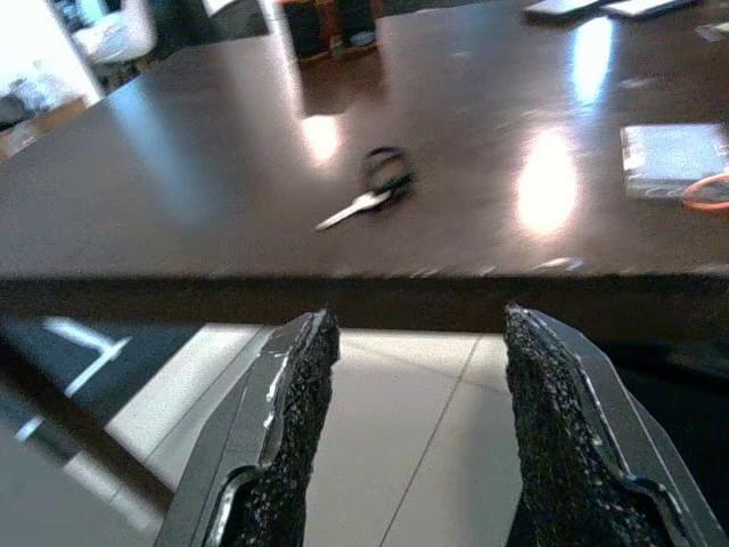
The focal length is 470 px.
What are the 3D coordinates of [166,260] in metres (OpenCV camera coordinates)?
(-0.149, -0.016, 0.349)

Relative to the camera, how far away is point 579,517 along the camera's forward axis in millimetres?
71

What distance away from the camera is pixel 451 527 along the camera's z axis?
852 millimetres

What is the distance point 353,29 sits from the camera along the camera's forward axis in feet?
2.267

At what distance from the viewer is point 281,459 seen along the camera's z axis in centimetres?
7.4

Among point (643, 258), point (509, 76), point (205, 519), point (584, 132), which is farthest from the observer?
point (509, 76)

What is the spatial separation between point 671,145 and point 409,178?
189mm

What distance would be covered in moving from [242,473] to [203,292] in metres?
0.296

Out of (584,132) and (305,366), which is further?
(584,132)

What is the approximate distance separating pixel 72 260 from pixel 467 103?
0.384 meters

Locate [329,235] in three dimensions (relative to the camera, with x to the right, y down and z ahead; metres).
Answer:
(-0.028, -0.033, 0.335)

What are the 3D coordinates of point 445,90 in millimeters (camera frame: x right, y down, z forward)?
(83, -210, 518)

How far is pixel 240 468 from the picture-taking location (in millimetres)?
67

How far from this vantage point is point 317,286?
1.033 ft

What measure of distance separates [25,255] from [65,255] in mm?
44

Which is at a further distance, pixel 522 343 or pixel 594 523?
pixel 522 343

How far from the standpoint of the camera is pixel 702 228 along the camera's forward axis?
270 mm

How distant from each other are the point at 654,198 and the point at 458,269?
0.134 m

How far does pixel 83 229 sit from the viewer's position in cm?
41.4

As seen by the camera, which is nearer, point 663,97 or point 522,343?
point 522,343

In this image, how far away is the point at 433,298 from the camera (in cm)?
29.9

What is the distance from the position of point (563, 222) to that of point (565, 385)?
0.784 ft

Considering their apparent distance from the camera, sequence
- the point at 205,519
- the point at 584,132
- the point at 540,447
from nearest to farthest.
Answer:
the point at 205,519 → the point at 540,447 → the point at 584,132
